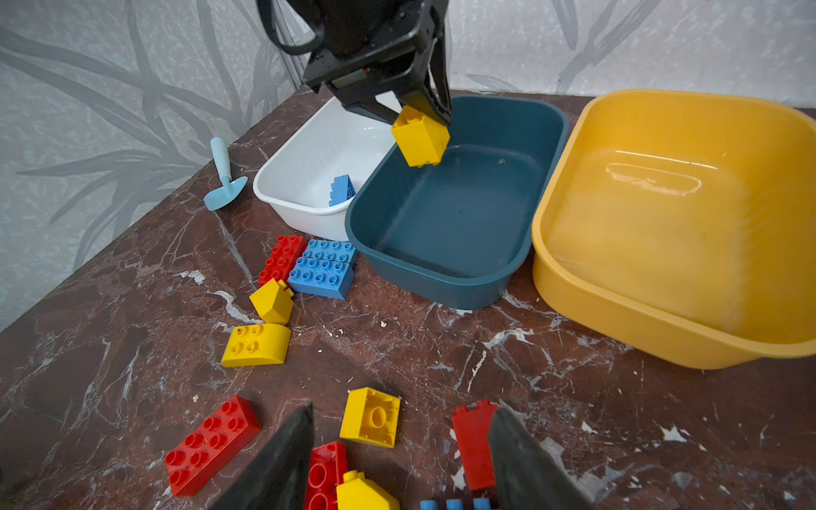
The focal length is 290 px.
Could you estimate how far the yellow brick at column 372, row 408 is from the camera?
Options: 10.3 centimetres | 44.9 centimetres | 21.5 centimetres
21.5 centimetres
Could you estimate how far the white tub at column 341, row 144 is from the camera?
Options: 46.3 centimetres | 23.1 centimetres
46.3 centimetres
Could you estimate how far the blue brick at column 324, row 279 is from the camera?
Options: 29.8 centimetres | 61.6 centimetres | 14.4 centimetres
29.8 centimetres
